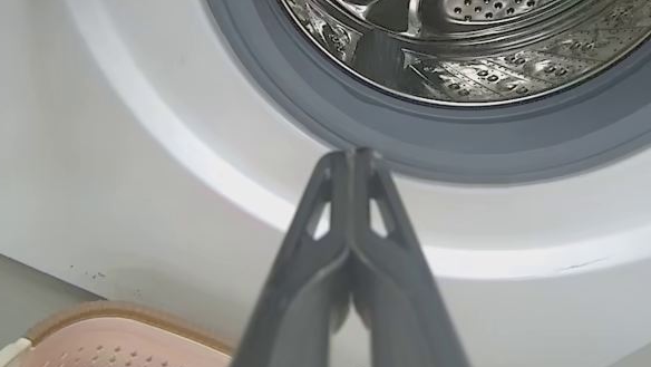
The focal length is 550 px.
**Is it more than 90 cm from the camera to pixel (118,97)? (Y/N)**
N

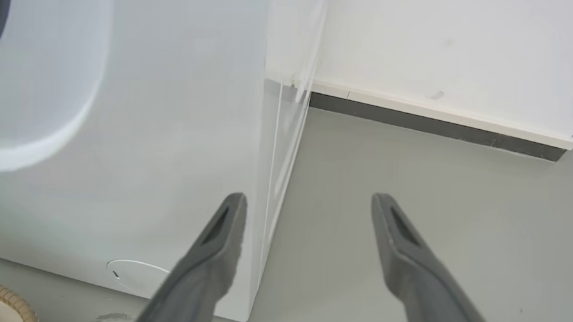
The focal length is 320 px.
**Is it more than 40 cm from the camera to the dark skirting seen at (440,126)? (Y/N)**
Y

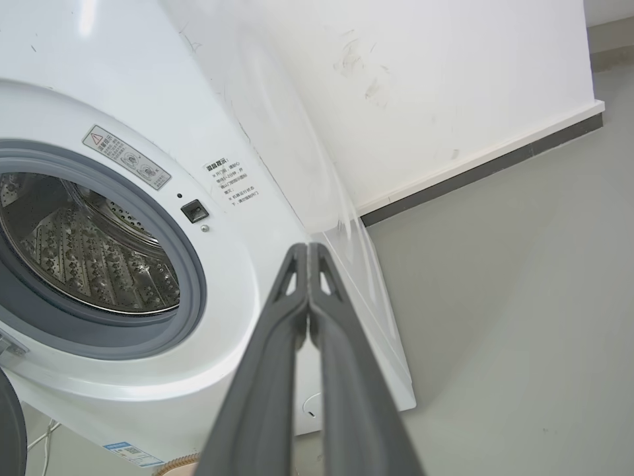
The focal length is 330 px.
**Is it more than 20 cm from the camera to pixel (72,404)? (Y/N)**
Y

